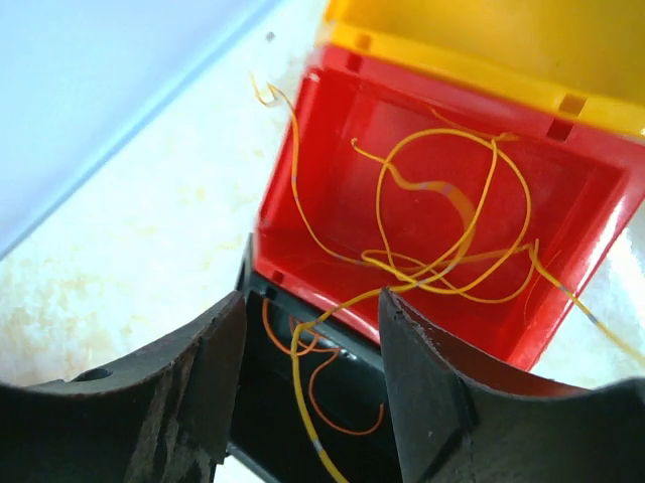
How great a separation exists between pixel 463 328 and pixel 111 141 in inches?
13.92

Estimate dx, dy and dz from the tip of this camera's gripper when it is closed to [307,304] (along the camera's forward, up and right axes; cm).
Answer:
(5.7, -1.1, -0.4)

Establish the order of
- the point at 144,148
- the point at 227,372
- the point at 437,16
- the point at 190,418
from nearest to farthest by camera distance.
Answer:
the point at 190,418 < the point at 227,372 < the point at 437,16 < the point at 144,148

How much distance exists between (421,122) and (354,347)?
140 millimetres

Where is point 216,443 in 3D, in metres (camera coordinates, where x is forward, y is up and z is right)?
(0.104, -0.053, -0.028)

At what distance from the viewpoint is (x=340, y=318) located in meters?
0.199

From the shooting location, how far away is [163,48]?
0.296 metres

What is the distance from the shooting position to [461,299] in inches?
9.38

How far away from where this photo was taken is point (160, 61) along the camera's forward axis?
1.013 ft

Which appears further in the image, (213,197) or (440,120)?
(213,197)

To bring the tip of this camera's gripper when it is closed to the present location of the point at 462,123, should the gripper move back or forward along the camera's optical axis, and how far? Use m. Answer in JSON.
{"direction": "forward", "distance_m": 0.029}

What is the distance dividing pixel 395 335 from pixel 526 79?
0.109m

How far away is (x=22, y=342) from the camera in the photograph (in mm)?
515

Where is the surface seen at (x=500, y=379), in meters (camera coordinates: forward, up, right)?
(0.070, -0.024, 0.032)

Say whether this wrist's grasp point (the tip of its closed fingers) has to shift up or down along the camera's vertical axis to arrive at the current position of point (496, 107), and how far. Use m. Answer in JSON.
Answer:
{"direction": "up", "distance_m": 0.074}

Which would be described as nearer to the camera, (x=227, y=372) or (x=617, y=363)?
(x=227, y=372)

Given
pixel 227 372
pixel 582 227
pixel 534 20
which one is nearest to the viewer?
pixel 227 372

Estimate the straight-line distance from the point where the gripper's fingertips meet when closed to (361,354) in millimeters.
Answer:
60

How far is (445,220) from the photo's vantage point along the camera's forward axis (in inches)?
9.44

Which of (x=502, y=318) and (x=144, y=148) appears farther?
(x=144, y=148)

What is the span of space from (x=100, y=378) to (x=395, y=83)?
0.504ft

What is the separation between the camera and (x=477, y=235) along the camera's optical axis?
232 millimetres

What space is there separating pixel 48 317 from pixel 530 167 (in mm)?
535

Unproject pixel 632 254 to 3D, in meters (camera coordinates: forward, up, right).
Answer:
(0.202, -0.005, 0.161)

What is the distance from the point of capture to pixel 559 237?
0.210 m

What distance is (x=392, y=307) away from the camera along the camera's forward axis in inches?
4.87

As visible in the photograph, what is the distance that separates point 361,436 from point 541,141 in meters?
0.228
